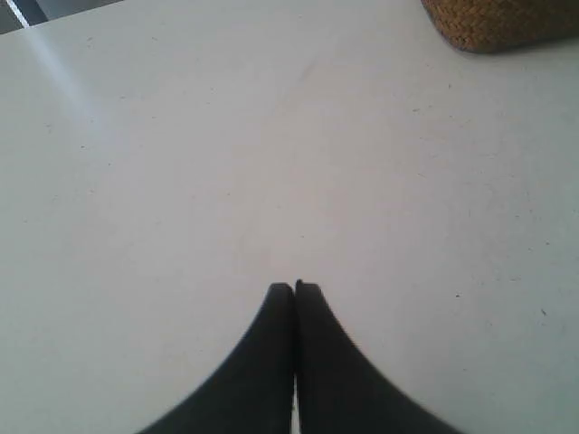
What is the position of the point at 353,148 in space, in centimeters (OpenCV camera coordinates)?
(4.7, -3.5, 32.2)

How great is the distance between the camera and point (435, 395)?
0.197 m

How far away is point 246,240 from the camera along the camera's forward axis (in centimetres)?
28.1

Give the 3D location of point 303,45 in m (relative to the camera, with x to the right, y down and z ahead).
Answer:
(0.016, -0.151, 0.447)

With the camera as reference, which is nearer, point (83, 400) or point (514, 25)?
point (83, 400)

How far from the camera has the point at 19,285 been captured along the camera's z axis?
295mm

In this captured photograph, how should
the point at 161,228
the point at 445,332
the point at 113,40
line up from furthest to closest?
the point at 113,40, the point at 161,228, the point at 445,332

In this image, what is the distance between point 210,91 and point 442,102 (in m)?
0.211

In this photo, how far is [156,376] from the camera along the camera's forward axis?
0.754 feet

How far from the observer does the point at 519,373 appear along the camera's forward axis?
19.5 cm

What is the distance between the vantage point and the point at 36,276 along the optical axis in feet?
0.977

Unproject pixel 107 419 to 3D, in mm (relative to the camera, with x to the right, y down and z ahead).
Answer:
(-88, 108, 219)

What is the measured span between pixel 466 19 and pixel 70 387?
378mm

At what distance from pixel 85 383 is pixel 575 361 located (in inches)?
9.25

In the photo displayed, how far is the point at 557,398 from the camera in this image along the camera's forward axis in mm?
186

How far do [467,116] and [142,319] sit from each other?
0.255m

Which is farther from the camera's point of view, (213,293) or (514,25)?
(514,25)

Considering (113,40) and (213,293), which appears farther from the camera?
(113,40)

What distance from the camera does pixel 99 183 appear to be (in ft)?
1.169

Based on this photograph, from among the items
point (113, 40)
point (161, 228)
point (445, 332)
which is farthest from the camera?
point (113, 40)

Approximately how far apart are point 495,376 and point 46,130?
0.426 metres

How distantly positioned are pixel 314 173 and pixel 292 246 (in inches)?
2.56

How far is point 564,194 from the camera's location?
0.255 metres
